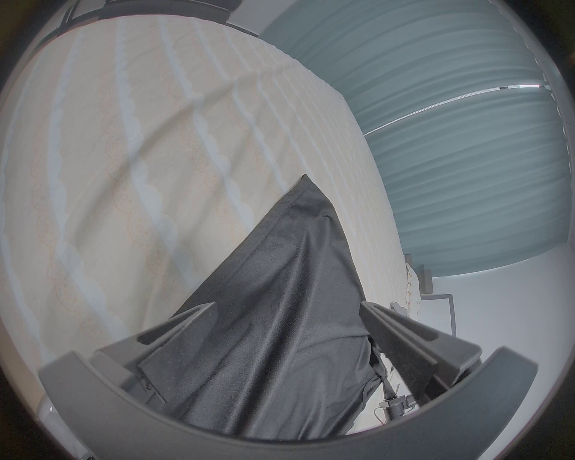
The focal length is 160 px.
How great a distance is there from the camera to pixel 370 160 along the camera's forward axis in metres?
0.82

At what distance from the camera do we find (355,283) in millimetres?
292

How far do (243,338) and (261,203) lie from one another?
13.9cm

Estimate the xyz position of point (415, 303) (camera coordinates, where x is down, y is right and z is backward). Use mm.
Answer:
(555, 972, -885)

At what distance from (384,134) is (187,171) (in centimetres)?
148.1

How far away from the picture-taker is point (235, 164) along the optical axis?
0.512ft

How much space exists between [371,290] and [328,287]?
0.795 ft

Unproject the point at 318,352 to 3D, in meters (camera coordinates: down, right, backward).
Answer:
(0.182, 0.047, -0.189)

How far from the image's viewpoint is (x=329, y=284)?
0.23 metres

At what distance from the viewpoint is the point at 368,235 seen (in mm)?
430

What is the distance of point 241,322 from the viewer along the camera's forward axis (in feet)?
0.41

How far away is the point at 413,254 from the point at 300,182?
5.919 feet

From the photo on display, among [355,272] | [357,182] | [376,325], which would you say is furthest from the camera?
[357,182]

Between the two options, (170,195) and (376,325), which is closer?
(376,325)

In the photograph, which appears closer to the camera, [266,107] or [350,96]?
[266,107]

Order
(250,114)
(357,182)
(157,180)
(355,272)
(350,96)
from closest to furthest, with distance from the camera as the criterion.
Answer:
(157,180) < (250,114) < (355,272) < (357,182) < (350,96)

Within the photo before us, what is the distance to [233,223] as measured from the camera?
0.14m

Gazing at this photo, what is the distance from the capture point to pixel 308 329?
184 mm

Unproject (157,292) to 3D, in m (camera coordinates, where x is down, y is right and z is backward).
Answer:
(0.046, -0.094, -0.088)

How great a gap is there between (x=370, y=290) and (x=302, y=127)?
1.426ft

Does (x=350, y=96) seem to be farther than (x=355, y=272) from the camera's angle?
Yes

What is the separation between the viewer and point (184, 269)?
10.5cm

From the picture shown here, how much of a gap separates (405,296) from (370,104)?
1.55 m
